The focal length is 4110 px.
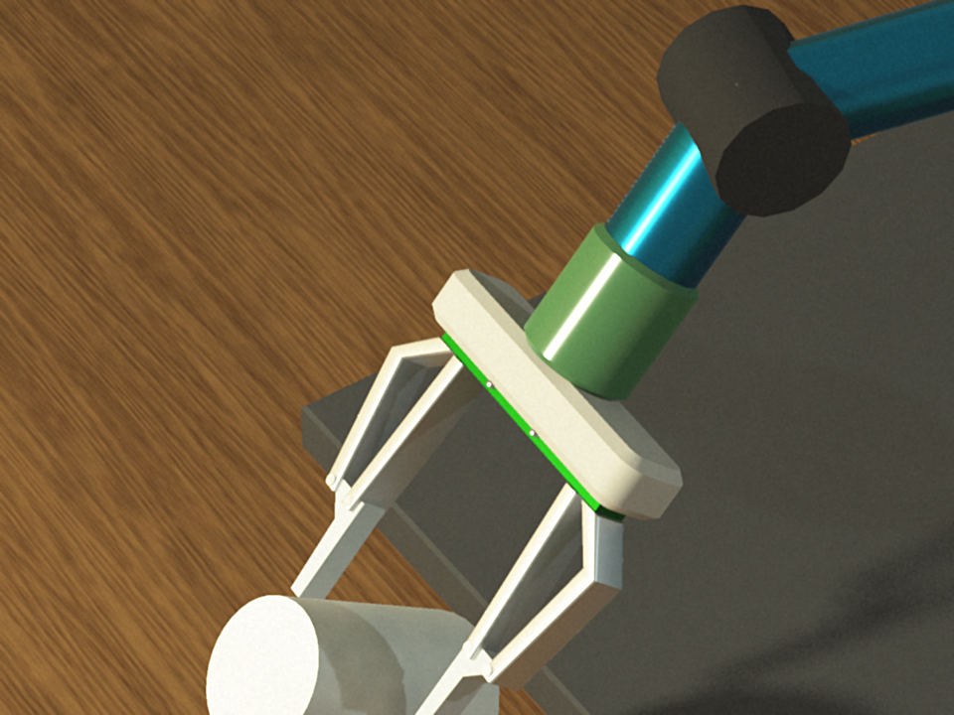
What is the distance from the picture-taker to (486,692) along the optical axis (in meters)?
1.66

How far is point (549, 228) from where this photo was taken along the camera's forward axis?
3.36m

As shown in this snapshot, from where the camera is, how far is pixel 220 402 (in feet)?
10.55

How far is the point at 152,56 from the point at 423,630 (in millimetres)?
1903

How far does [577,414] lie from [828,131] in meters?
0.14

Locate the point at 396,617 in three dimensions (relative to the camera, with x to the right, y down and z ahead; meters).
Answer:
(-0.033, 0.105, 1.659)

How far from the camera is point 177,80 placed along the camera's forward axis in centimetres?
348.7

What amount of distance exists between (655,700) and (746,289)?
0.27 metres

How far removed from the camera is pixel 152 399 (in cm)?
321.7

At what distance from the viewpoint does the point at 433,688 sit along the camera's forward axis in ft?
5.40

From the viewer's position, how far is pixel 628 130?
344.5 centimetres

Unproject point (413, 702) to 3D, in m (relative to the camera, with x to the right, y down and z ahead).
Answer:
(-0.025, 0.138, 1.639)

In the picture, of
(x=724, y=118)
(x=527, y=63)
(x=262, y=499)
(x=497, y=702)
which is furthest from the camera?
(x=527, y=63)

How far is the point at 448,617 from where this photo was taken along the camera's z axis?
66.34 inches

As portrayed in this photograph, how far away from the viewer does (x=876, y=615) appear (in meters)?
1.86

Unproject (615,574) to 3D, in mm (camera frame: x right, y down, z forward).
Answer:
(53, 84, 1583)

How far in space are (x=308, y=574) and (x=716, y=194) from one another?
0.805 feet

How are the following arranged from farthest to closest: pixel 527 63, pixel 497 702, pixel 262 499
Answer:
1. pixel 527 63
2. pixel 262 499
3. pixel 497 702

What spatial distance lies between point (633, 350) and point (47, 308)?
5.713ft

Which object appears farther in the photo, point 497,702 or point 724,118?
point 497,702

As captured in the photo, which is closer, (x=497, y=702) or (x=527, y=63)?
(x=497, y=702)

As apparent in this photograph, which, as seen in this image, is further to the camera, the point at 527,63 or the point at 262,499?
the point at 527,63
